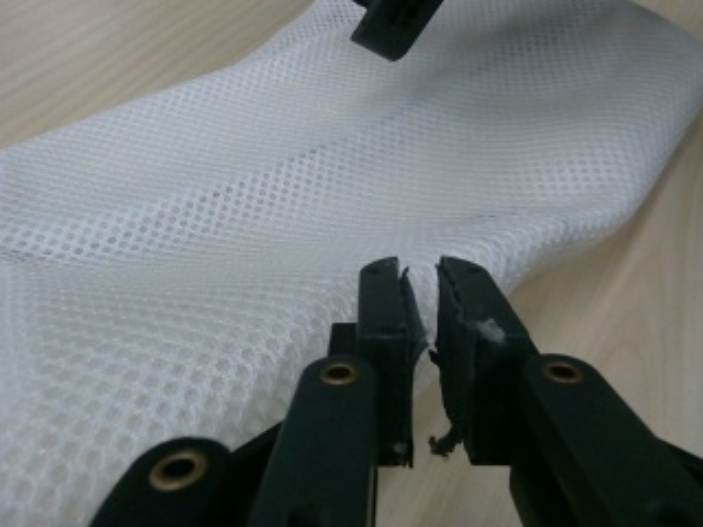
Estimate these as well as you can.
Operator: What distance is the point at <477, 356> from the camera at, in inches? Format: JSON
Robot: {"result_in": 2.9}
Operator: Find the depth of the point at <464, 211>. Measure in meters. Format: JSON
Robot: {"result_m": 0.188}
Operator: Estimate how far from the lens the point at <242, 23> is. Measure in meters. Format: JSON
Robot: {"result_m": 0.281}
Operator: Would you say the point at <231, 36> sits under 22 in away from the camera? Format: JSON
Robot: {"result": true}
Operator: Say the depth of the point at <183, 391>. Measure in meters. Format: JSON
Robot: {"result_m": 0.097}
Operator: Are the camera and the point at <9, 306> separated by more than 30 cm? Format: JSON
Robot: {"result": false}
